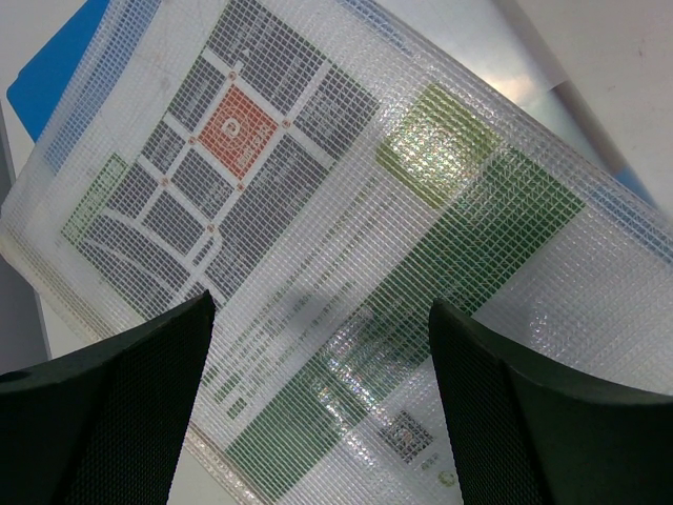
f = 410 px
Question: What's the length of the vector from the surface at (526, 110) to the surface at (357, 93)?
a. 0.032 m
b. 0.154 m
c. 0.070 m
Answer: c.

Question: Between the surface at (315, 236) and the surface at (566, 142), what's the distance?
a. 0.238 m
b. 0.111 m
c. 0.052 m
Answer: b.

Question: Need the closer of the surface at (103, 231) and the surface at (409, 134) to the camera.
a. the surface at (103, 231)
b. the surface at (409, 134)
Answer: b.

